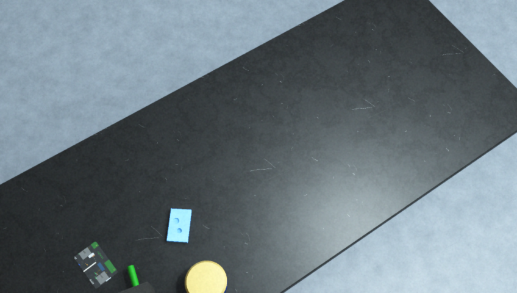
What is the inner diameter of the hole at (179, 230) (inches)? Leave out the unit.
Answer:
0.4
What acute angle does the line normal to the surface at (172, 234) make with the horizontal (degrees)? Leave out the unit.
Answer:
90
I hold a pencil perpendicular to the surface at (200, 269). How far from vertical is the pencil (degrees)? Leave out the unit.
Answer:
0
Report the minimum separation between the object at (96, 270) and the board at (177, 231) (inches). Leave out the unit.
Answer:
4.6
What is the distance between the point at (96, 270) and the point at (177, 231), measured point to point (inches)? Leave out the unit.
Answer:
7.2
